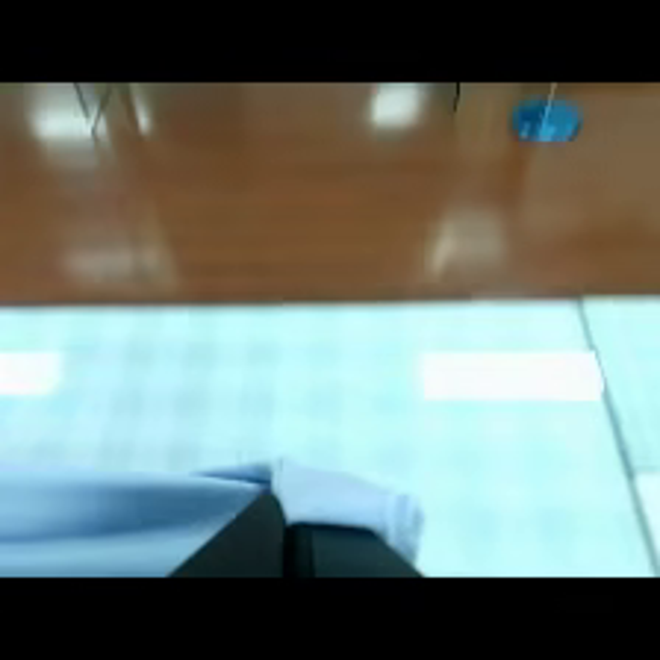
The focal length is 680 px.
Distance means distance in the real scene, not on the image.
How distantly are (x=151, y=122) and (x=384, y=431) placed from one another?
2.353 feet

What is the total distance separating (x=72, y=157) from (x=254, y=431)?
0.622 m

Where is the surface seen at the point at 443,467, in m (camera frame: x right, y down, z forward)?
(0.171, 0.109, 0.736)

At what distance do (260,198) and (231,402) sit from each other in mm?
369

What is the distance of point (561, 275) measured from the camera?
0.891m

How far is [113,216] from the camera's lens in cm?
101.8

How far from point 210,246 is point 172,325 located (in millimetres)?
151

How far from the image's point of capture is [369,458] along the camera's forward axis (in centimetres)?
74.8

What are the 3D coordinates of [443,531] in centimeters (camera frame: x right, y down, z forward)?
(16.0, 16.9, 69.1)

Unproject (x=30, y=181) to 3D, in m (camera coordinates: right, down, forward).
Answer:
(-0.409, -0.297, 1.083)

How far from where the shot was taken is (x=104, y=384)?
83.2 cm

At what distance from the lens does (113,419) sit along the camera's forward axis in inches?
31.48

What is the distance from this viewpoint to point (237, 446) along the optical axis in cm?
76.7

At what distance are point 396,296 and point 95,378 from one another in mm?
399

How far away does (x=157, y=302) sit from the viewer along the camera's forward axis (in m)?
0.908

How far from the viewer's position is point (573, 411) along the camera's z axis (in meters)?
0.767

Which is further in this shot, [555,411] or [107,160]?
[107,160]

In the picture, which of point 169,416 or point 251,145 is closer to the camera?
point 169,416

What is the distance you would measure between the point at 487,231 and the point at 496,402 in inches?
11.37

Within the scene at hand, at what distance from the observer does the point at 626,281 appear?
0.878 m

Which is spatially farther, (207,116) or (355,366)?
(207,116)
